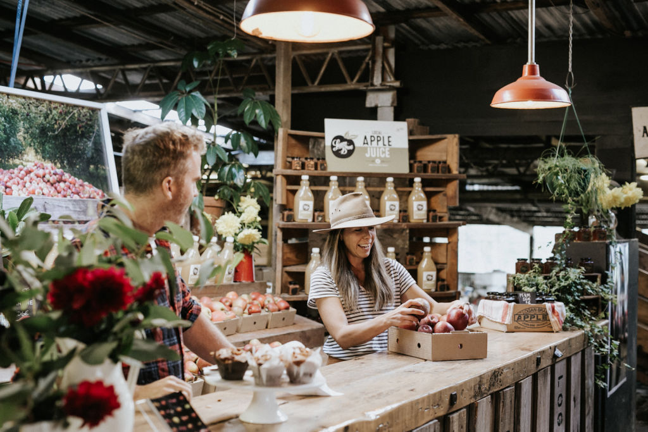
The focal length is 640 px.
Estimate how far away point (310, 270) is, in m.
4.730
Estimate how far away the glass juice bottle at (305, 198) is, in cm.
478.1
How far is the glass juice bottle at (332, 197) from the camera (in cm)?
476.6
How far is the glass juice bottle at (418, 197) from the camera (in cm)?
494.1
